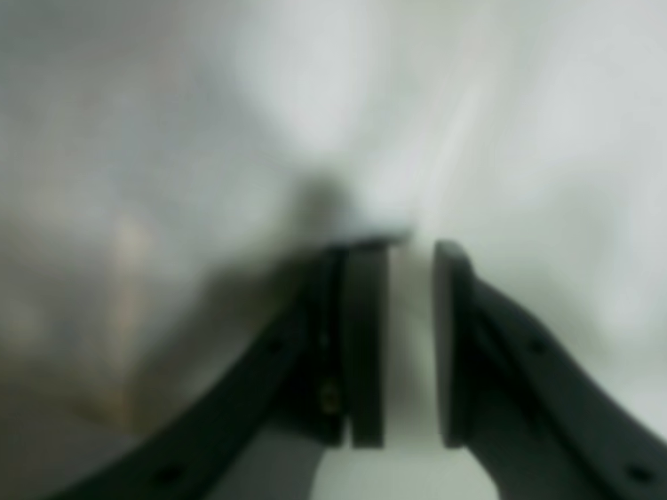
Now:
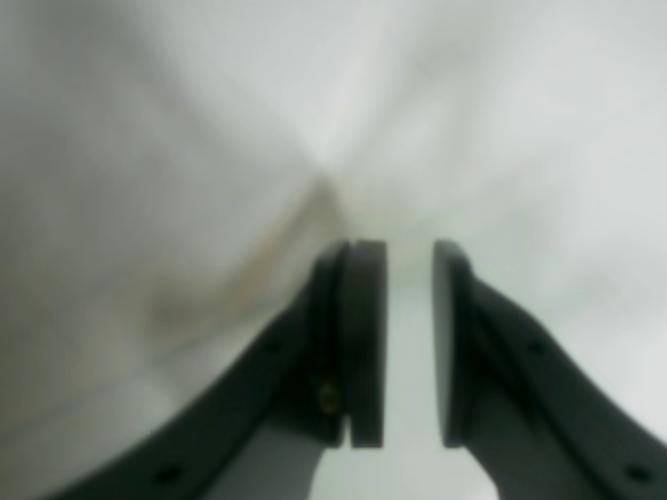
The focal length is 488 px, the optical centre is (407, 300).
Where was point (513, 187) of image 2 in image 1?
[634, 35]
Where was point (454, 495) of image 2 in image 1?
hidden
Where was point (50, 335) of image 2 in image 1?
[34, 269]
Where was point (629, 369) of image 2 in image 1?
out of view
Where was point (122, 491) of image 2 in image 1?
on the gripper
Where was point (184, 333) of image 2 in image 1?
[193, 260]
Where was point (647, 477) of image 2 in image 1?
on the gripper
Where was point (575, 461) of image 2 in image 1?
on the gripper
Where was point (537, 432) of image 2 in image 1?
on the gripper
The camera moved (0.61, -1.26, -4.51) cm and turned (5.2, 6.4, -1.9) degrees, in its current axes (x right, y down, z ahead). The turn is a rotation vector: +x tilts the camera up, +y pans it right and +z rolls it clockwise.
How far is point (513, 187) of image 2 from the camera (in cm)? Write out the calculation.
Match in image 1: (634, 35)
Lens distortion: small
With the camera's turn undone = (634, 35) rotated by (-5.2, -6.4, 1.9) degrees = (570, 106)
Disparity in y = 106 − 187 = -81 px
Pixels from centre = 106 − 300 = -194 px
Depth = (focal length × move down − pixels from centre × move ahead) / disparity = (488 × (-1.26) − (-194) × (-4.51)) / (-81) = (-614.88 − 874.94) / (-81) = -1489.82 / (-81) = 18.4 cm
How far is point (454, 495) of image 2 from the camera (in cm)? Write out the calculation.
Match in image 1: hidden, so can't triangulate
Depth ≈ 17.0 cm
